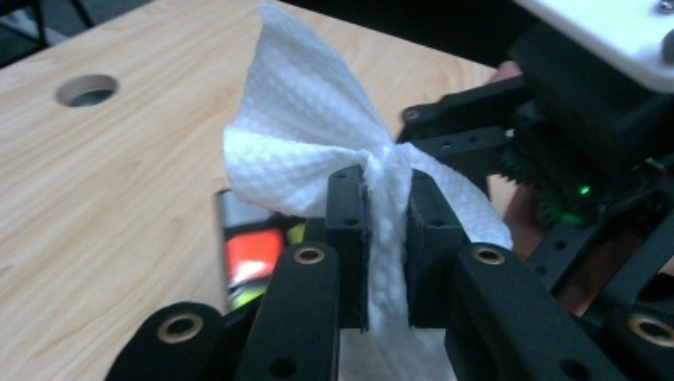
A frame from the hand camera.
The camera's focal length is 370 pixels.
Pick the farther one: pixel (378, 329) or the tissue at (307, 127).
The tissue at (307, 127).
Could you estimate how far pixel (576, 278) is from the camera?
12.4cm.
Can you tell if pixel (508, 178) is closer to the camera than pixel (403, 153)? Answer yes or no.
No.
Find the depth of pixel (168, 56).
36.6cm.
What's the distance between the tissue at (307, 127) and pixel (149, 26)?
37.0cm.
Estimate, in the real 3D scene, the distance from pixel (649, 38) to pixel (378, 329).
8.7cm.
Can you tell how far pixel (149, 26) is from the camera?
40.2cm.
Depth reading at pixel (649, 38)?
7.6cm.
